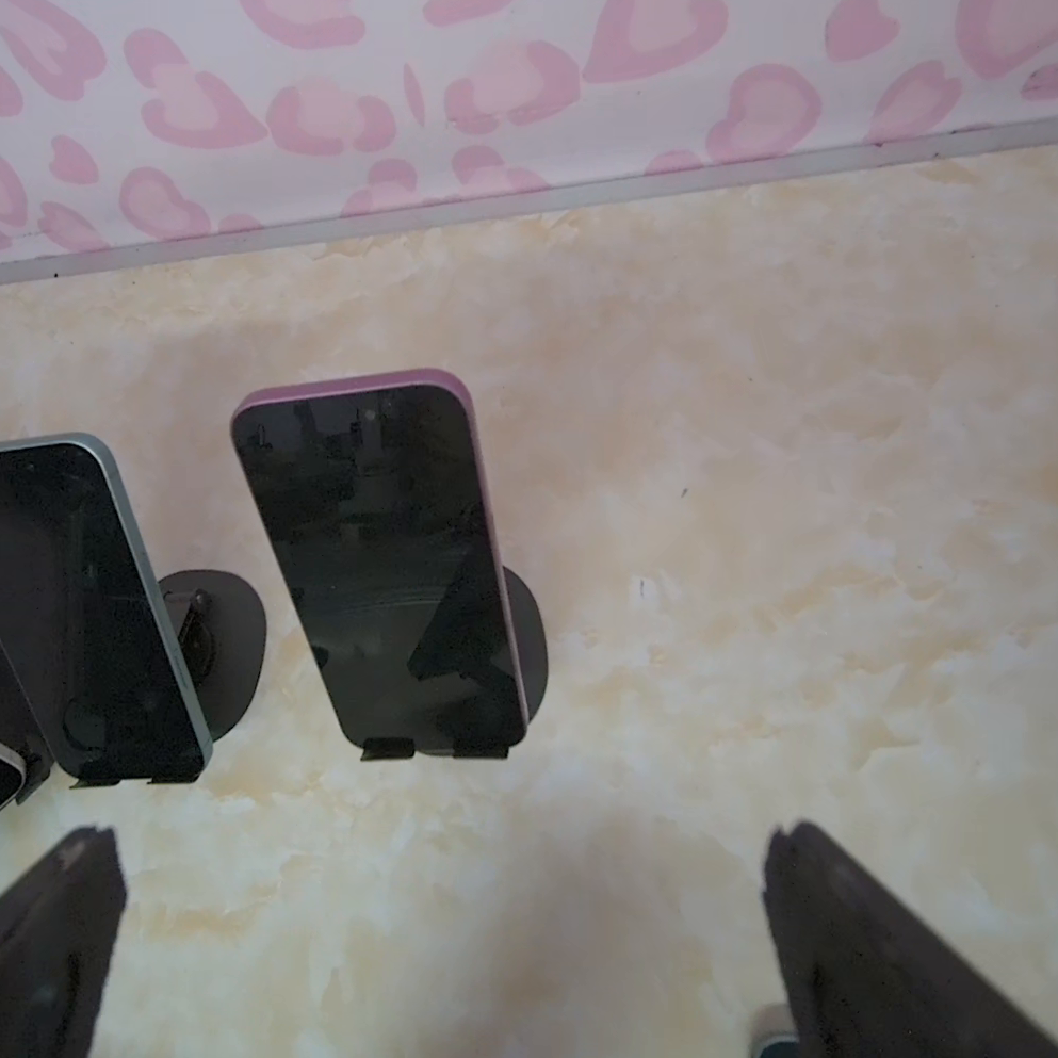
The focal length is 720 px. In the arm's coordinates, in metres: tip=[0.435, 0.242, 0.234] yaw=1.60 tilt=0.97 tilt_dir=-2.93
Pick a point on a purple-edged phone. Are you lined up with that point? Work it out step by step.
Purple-edged phone: at (376, 581)
Going straight down, the gripper lands at: (566, 858)
Gap right in the image ≈ -0.045 m
Gap up in the image ≈ 0.074 m
Image right, in the arm's axes = (cos(yaw), sin(yaw)) = (cos(1.60), sin(1.60)) = (-0.029, 1.000)
Image up, in the arm's axes = (-sin(yaw), cos(yaw)) = (-1.000, -0.029)
Move = gap right · image right + gap up · image up = -0.045 · (-0.029, 1.000) + 0.074 · (-1.000, -0.029) = (-0.073, -0.047) m
New position = tip + move = (0.435, 0.242) + (-0.073, -0.047) = (0.362, 0.195) m
Length of the move = √((-0.073)² + (-0.047)²) = 0.087 m
Lined up (within 0.02 m)? 0.087 ≥ 0.02, so no
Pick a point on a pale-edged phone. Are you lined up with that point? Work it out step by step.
Pale-edged phone: at (72, 604)
Going straight down, the gripper lands at: (566, 858)
Gap right in the image ≈ -0.174 m
Gap up in the image ≈ 0.082 m
Image right, in the arm's axes = (cos(yaw), sin(yaw)) = (cos(1.60), sin(1.60)) = (-0.029, 1.000)
Image up, in the arm's axes = (-sin(yaw), cos(yaw)) = (-1.000, -0.029)
Move = gap right · image right + gap up · image up = -0.174 · (-0.029, 1.000) + 0.082 · (-1.000, -0.029) = (-0.077, -0.176) m
New position = tip + move = (0.435, 0.242) + (-0.077, -0.176) = (0.358, 0.066) m
Length of the move = √((-0.077)² + (-0.176)²) = 0.192 m
Lined up (within 0.02 m)? 0.192 ≥ 0.02, so no
